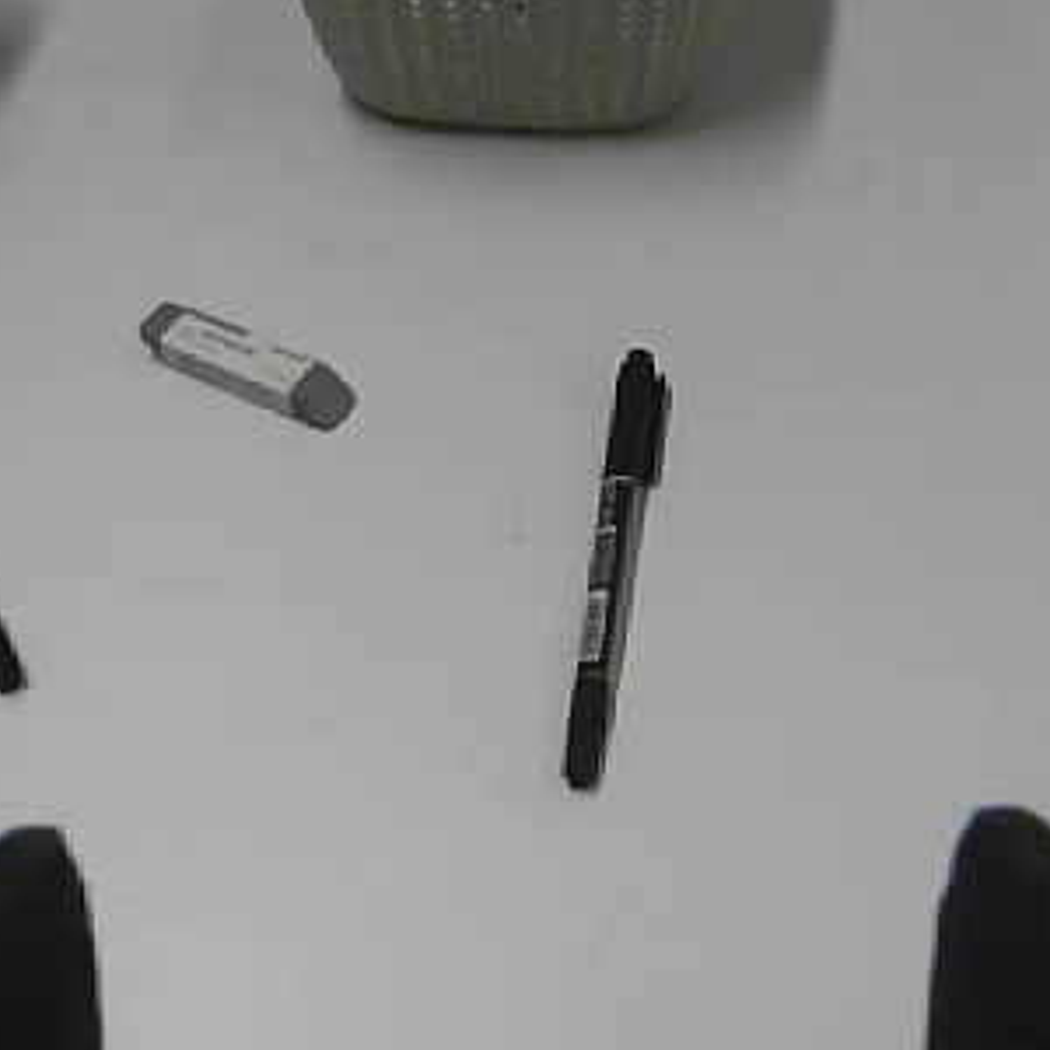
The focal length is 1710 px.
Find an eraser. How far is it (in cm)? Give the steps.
Location: (194, 344)
Opposite edges: (148, 323), (351, 410)
Size in pixels = √((351 − 148)² + (410 − 323)²) = 221 px
True size ≈ 6.4 cm
Distance from the camera = focal length × true size ÷ size in pixels = 1710 × 6.4 ÷ 221 = 49.5 cm
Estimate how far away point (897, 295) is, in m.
0.498
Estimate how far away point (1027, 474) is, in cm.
45.6
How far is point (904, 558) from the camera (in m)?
0.439
